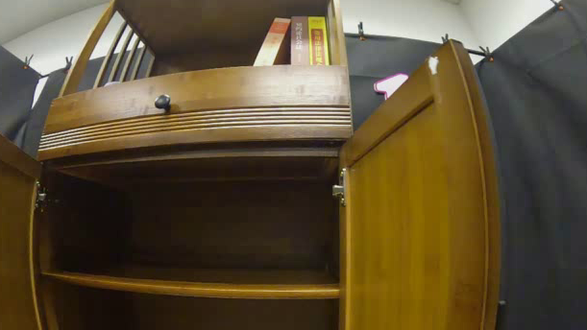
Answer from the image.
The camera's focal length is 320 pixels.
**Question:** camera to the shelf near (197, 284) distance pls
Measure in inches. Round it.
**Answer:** 17 inches

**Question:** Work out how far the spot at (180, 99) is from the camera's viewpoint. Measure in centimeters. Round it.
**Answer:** 47 centimeters

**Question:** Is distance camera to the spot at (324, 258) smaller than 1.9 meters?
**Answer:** Yep

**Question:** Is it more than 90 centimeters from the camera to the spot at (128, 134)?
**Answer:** Nope

